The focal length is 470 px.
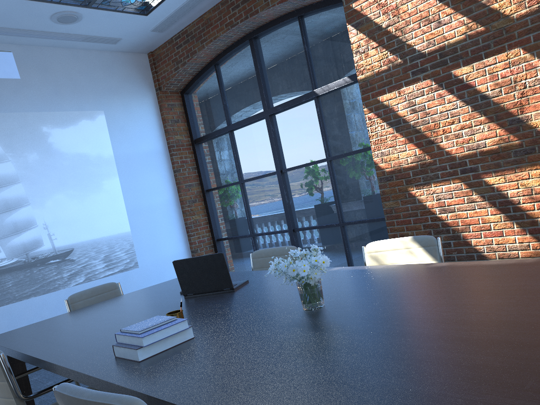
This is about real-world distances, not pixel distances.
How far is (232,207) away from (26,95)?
10.6 feet

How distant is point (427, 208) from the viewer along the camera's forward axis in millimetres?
4537

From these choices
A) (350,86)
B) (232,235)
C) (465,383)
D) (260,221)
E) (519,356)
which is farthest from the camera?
(232,235)

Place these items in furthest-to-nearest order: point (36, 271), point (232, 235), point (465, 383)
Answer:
point (232, 235) → point (36, 271) → point (465, 383)

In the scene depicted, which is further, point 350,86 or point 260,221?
point 260,221

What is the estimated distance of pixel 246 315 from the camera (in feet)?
7.93

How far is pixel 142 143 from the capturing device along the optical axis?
23.6ft

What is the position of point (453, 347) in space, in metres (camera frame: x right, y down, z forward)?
(0.57, 0.39, 1.44)

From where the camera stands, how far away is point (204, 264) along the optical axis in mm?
3127

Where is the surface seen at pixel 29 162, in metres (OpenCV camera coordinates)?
(-3.11, -0.76, 6.05)

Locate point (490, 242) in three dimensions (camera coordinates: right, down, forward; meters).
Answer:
(1.97, 0.19, 4.17)

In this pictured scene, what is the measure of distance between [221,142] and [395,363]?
621cm

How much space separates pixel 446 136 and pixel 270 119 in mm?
2732

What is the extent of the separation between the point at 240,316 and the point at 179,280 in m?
0.94

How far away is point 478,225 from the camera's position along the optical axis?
4221 millimetres

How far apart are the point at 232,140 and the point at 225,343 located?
17.6 ft

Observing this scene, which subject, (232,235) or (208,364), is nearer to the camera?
(208,364)

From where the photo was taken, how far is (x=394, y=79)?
14.9 feet

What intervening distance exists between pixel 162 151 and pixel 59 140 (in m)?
1.57

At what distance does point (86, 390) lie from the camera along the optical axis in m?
1.41

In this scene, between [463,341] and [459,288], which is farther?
[459,288]

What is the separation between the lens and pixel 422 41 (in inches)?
168

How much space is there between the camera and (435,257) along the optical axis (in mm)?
3043
